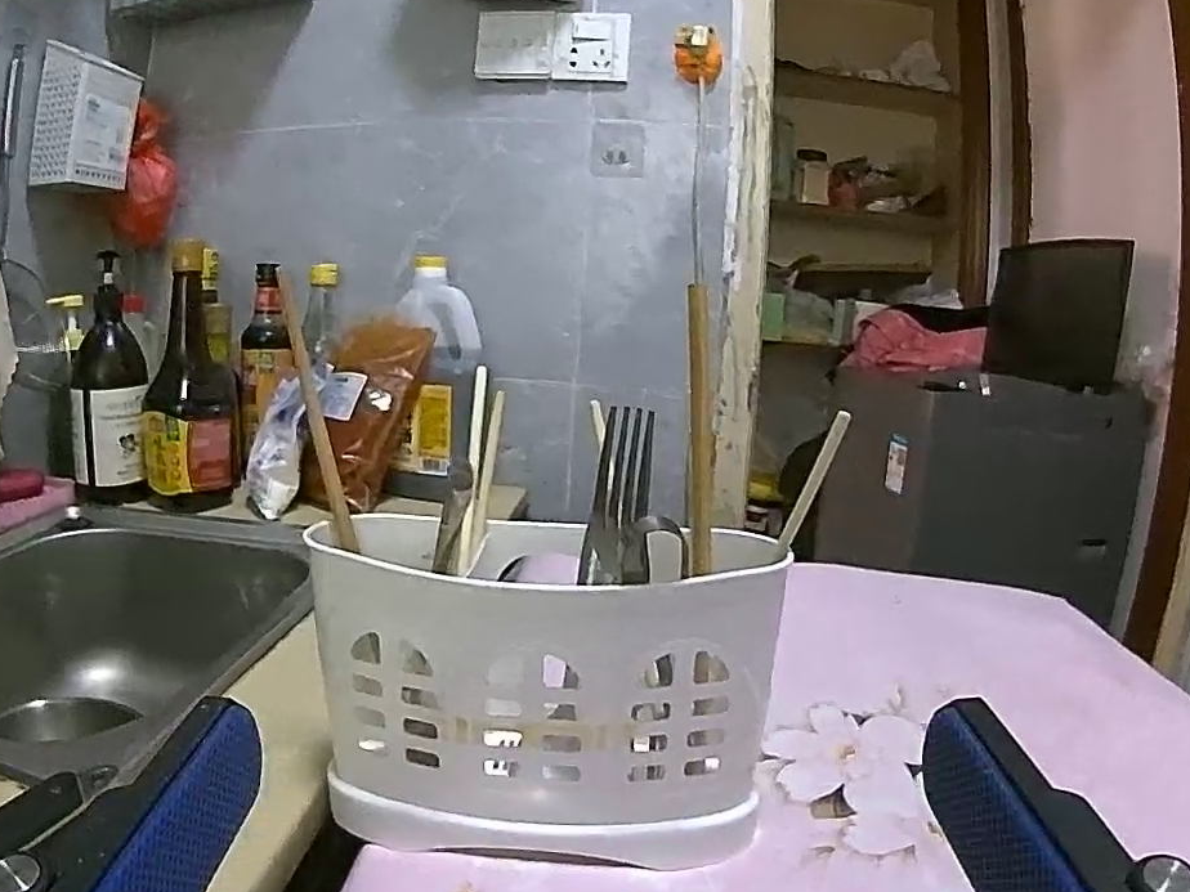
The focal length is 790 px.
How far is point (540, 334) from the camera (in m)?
0.869
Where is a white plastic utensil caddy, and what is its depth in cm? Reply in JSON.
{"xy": [590, 724], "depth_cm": 28.0}
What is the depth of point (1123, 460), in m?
1.214
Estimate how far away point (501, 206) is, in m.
0.840
